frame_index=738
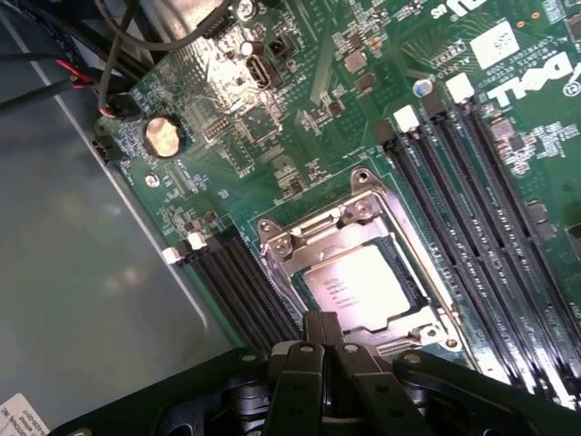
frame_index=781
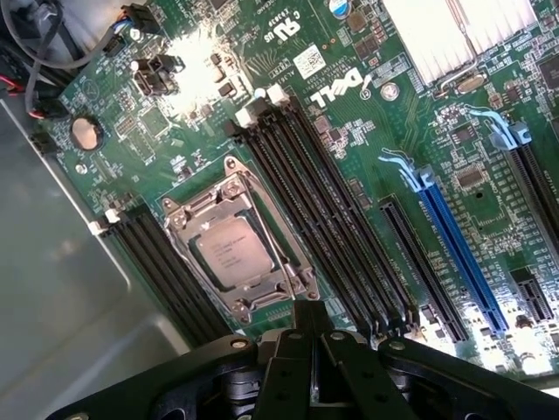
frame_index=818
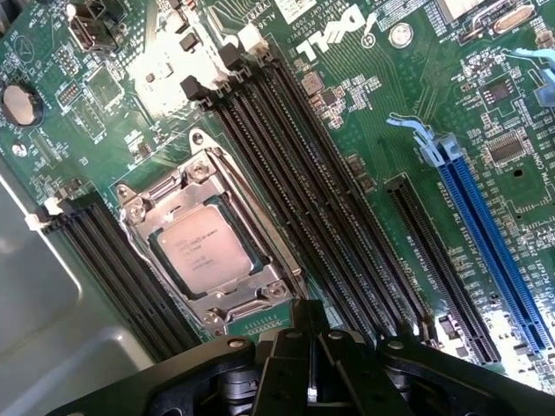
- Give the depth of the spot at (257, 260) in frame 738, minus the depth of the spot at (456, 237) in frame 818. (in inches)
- 2.1 in.
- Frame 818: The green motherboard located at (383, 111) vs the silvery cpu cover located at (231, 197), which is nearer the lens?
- The green motherboard.
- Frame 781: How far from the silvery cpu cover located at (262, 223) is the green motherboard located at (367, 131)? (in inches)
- 3.0 in.
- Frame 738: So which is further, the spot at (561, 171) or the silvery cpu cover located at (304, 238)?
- The silvery cpu cover located at (304, 238).
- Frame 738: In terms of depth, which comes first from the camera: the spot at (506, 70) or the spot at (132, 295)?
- The spot at (506, 70).
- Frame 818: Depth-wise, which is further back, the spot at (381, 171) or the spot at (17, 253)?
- The spot at (17, 253).
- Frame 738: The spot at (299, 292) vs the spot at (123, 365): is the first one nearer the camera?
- No.
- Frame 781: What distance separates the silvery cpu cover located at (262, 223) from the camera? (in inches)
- 7.9 in.
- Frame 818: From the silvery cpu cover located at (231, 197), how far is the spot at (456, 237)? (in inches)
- 3.8 in.
